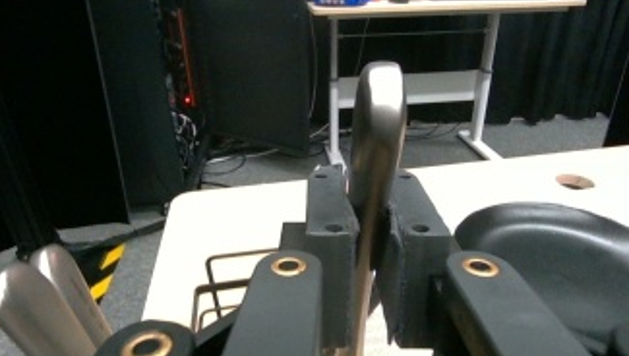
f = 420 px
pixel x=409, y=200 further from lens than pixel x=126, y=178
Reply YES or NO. NO
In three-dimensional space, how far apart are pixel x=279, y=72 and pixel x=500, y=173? 1.25 m
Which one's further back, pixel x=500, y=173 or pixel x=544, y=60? pixel x=544, y=60
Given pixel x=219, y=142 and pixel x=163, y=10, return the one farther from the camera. pixel x=219, y=142
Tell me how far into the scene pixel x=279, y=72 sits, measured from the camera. 1.71 m
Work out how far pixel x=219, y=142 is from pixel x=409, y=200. 2.16 m
